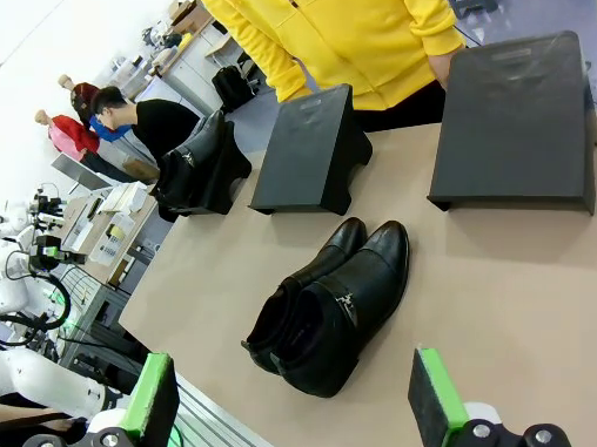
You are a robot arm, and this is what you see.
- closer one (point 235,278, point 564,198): point 564,198
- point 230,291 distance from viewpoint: 33.2 in
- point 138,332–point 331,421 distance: 26.9 in
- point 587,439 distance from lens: 11.9 in
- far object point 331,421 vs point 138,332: point 138,332
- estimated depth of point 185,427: 35.3 in
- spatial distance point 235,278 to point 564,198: 25.1 in
